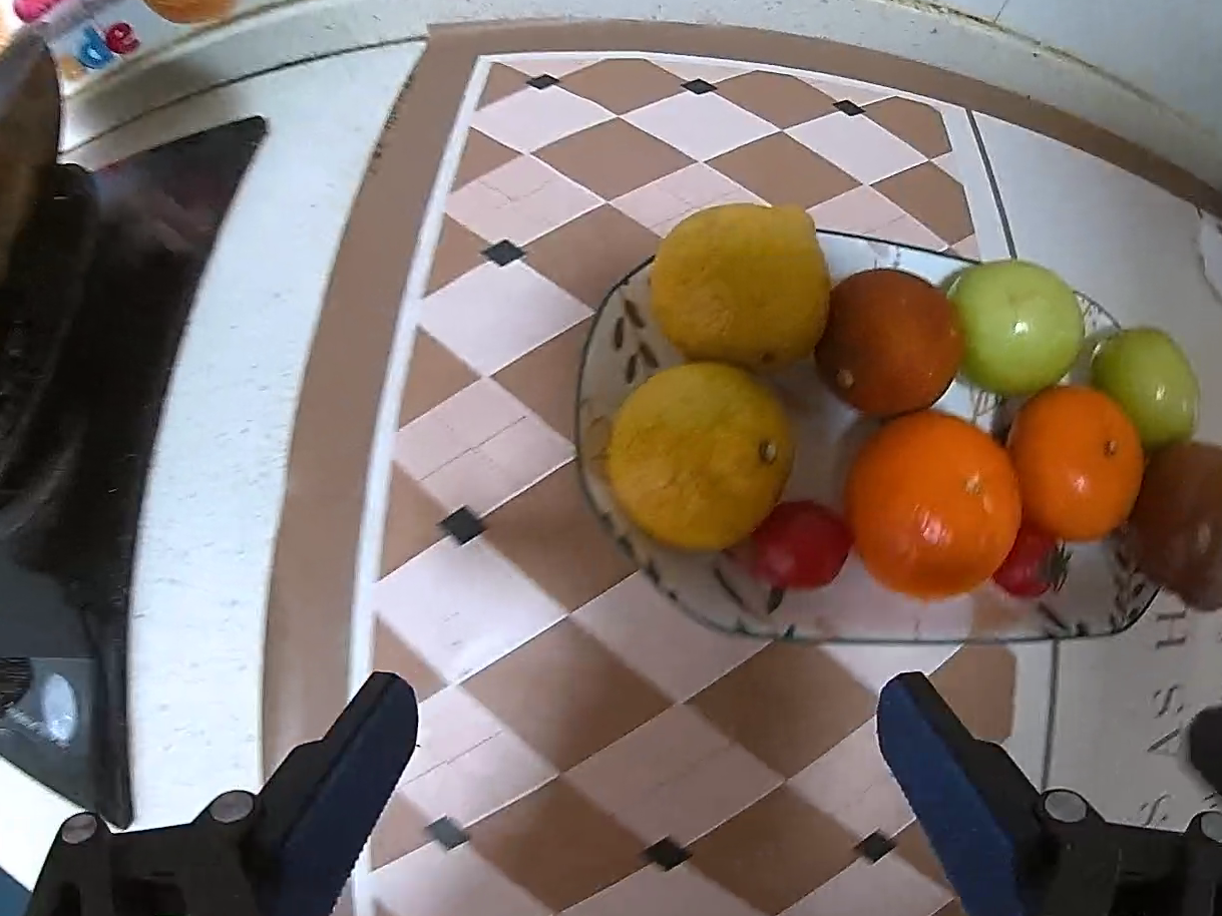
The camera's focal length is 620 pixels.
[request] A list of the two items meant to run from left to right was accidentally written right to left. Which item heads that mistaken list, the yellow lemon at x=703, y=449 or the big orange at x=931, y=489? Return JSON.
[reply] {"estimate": "the big orange"}
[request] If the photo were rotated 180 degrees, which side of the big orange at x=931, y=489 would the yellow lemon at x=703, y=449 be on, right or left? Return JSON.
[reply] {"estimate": "right"}
